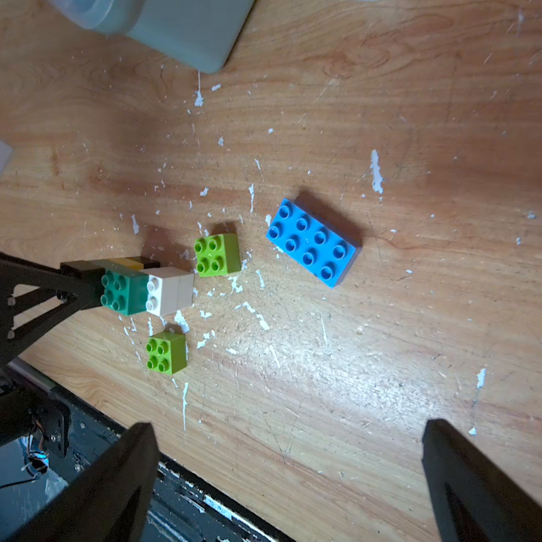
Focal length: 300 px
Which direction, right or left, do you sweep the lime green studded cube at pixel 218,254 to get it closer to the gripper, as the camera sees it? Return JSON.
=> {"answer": "right"}
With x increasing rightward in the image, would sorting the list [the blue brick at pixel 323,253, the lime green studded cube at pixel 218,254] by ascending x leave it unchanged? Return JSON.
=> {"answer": "no"}
